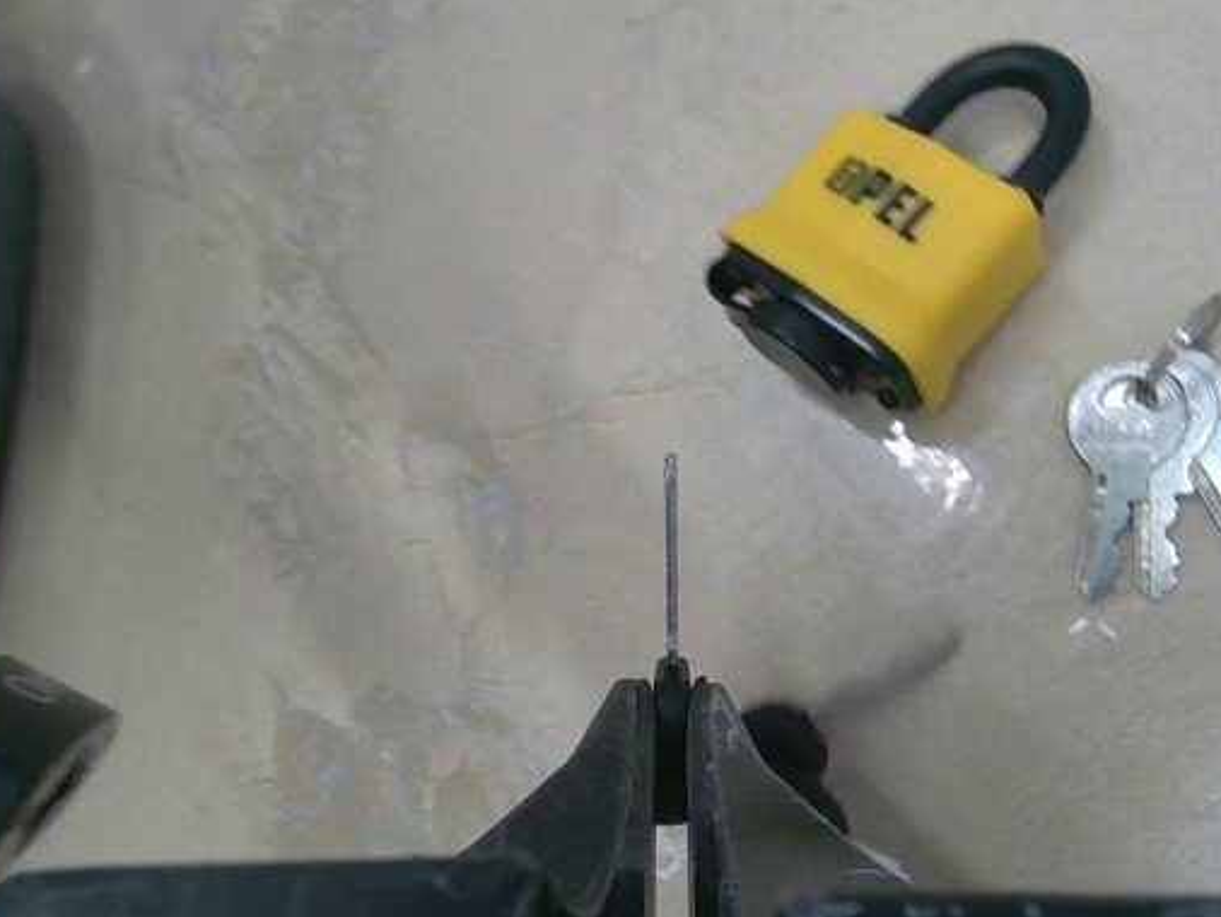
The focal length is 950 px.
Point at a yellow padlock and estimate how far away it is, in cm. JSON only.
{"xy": [891, 249], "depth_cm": 15.7}
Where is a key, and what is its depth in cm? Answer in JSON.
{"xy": [1123, 435], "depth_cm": 16.2}
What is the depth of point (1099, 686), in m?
0.163
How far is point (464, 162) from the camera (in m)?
0.234
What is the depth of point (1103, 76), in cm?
17.3
